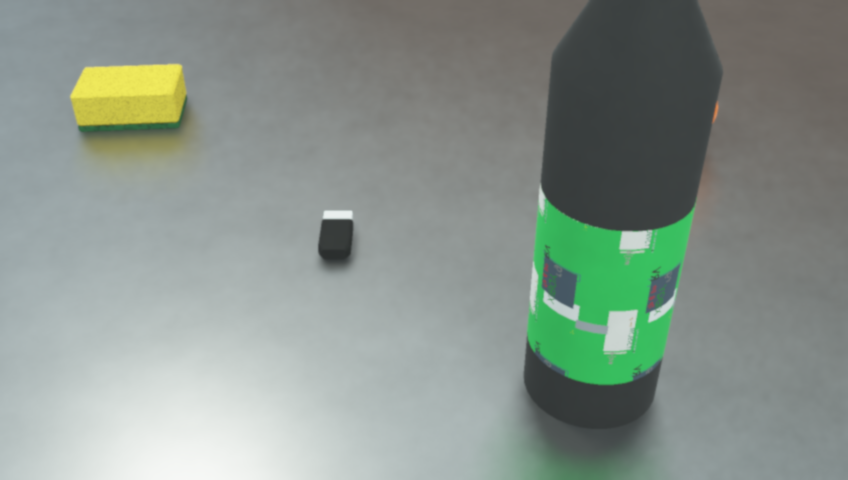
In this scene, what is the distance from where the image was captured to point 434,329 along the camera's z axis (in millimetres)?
658

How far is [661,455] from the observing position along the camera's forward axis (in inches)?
22.24

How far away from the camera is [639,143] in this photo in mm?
457

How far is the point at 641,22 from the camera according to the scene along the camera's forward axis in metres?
0.439

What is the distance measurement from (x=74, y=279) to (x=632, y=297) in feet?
1.407

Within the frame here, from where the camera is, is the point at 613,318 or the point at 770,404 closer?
the point at 613,318

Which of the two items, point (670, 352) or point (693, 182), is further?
point (670, 352)

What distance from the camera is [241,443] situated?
573 mm

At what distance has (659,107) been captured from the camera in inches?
17.53

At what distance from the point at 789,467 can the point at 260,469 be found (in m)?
0.321

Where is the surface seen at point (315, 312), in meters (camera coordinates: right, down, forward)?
(-0.080, 0.053, 0.673)

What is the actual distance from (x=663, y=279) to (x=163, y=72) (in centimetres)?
57.9

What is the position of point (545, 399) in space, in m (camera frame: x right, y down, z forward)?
(0.078, 0.102, 0.588)

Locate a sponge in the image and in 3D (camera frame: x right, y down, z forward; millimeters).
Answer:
[129, 98], at (-279, -134, 868)

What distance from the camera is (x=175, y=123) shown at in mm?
888

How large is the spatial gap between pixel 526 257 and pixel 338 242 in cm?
14.9

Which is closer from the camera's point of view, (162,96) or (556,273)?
(556,273)

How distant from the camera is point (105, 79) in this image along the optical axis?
889 millimetres
